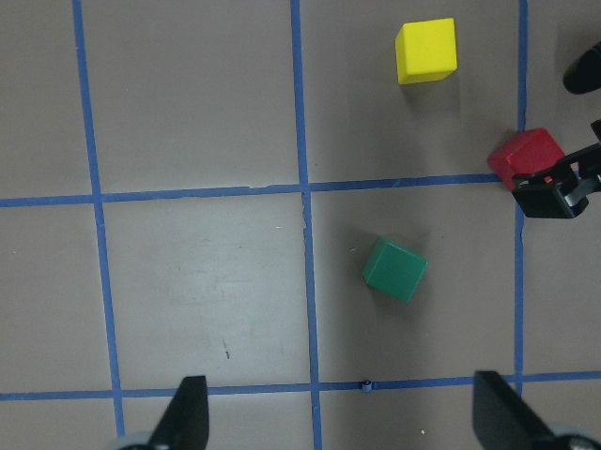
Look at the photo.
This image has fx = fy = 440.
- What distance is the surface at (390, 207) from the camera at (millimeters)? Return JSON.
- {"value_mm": 493}
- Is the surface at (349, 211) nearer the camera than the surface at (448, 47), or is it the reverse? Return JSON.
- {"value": "surface at (448, 47)"}
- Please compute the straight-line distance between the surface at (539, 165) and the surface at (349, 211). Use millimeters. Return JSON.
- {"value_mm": 198}
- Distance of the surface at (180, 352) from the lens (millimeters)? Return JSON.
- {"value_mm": 520}
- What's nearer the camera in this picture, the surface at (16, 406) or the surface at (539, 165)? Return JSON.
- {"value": "surface at (539, 165)"}
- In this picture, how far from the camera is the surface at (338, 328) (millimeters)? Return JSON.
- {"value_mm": 512}
